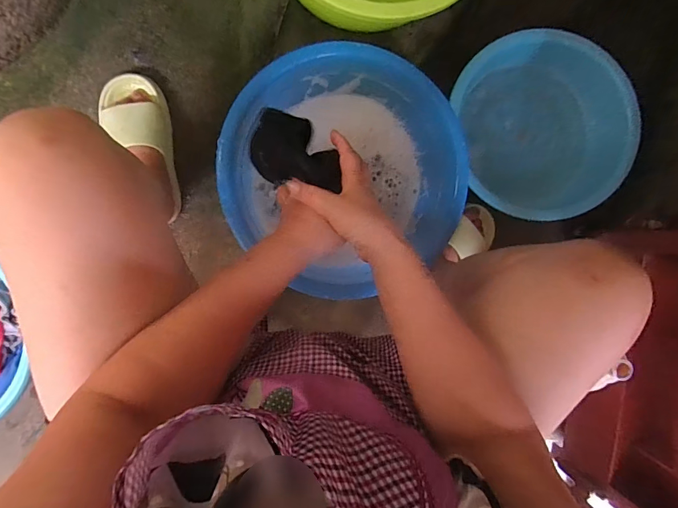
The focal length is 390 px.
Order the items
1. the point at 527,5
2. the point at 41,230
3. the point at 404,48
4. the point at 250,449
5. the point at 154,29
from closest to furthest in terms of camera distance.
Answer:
1. the point at 250,449
2. the point at 41,230
3. the point at 154,29
4. the point at 404,48
5. the point at 527,5

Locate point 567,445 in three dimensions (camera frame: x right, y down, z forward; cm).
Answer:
(44.0, 36.9, 76.0)

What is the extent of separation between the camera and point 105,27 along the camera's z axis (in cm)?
64.8

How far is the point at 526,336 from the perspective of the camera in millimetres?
396

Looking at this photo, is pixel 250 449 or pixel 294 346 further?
pixel 294 346

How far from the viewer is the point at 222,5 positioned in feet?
2.250

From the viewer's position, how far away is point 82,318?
0.972 feet

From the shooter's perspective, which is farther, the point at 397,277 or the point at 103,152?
the point at 397,277

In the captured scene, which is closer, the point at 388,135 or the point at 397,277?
the point at 397,277

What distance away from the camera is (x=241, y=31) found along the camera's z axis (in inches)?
27.52

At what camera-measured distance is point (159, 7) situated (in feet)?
2.189

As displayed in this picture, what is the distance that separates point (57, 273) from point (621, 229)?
35.02 inches

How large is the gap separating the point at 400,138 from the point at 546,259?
0.423 meters

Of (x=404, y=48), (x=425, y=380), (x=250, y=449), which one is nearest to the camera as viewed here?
(x=250, y=449)

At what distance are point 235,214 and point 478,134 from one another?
517mm

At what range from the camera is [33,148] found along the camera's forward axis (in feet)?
0.883

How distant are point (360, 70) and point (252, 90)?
180 mm

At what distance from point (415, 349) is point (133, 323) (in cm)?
24.5

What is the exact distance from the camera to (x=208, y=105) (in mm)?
712

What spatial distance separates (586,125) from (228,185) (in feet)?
2.244

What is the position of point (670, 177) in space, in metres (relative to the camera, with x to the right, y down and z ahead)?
(0.597, -0.138, 0.708)

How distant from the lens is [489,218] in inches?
31.02

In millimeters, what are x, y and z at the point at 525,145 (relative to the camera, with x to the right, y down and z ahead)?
(378, -221, 801)
